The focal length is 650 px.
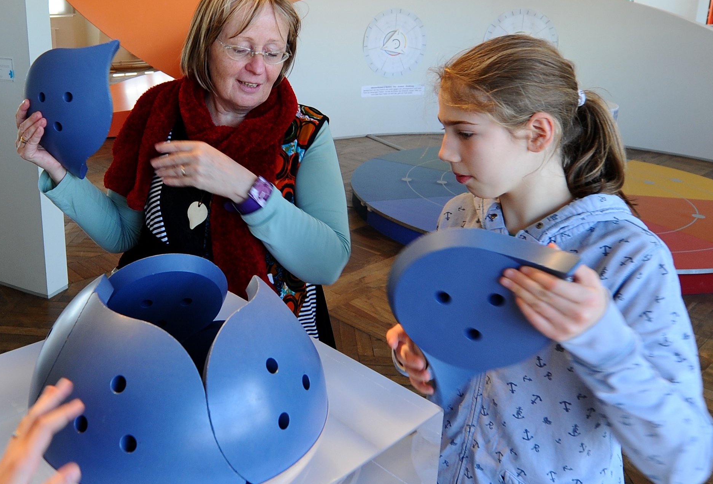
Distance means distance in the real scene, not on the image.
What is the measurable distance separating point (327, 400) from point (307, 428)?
0.12 meters

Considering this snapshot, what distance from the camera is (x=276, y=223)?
1.32 m

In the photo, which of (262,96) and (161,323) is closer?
(161,323)

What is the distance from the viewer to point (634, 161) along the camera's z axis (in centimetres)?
684

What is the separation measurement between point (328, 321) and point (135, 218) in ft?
1.76

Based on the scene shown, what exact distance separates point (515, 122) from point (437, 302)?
42cm

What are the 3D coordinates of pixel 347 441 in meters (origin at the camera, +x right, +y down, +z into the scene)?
(-0.02, 0.27, 0.95)

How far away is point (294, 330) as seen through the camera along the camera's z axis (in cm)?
91

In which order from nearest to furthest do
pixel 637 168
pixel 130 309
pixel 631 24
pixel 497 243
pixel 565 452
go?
pixel 497 243 < pixel 130 309 < pixel 565 452 < pixel 637 168 < pixel 631 24

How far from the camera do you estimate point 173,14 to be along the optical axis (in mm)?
6061

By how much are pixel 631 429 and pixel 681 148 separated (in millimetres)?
8187

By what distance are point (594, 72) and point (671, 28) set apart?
2.97 ft

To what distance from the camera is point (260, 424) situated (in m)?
0.80

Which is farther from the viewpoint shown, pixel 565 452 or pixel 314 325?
pixel 314 325

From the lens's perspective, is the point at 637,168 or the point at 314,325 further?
the point at 637,168

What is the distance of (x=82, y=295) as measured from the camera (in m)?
0.85

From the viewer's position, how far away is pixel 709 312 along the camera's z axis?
168 inches

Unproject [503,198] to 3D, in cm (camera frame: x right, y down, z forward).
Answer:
(26, -9, 126)

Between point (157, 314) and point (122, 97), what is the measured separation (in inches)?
265

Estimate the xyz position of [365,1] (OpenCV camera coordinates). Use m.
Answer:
(0.08, -2.80, 7.45)

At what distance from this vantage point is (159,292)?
98cm

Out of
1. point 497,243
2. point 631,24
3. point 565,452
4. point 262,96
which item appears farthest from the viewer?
point 631,24

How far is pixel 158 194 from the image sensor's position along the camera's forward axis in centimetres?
144
